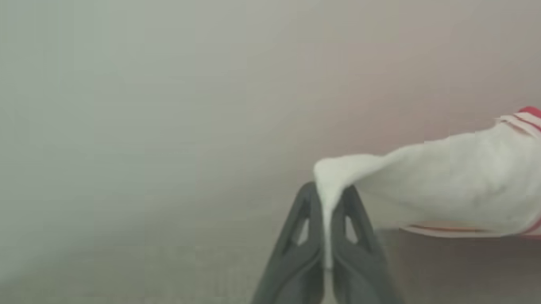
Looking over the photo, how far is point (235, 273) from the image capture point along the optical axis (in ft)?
0.90

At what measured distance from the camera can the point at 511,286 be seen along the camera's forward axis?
20.2 centimetres

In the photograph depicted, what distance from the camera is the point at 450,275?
22.1 cm

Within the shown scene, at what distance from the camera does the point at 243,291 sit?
0.26 m

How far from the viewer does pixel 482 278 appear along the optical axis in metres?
0.21
